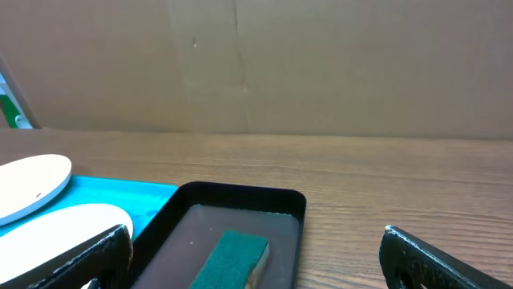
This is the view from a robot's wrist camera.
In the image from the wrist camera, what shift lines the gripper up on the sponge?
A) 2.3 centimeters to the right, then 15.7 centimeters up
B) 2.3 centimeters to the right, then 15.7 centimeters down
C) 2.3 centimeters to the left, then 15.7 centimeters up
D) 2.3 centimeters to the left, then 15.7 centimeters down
D) 2.3 centimeters to the left, then 15.7 centimeters down
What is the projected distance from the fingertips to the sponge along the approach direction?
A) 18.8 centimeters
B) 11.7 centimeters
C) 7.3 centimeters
B) 11.7 centimeters
